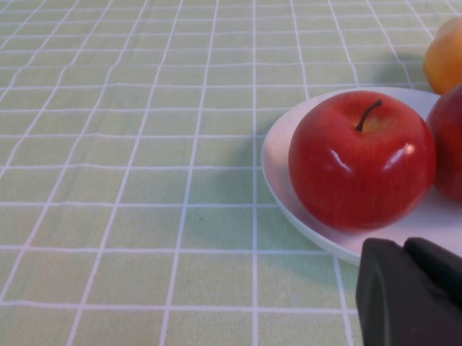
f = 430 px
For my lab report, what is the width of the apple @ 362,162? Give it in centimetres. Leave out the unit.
8.1
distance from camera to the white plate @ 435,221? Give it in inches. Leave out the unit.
10.9
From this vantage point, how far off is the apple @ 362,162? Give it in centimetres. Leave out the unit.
22.5
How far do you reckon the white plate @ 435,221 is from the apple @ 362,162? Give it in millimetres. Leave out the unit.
89
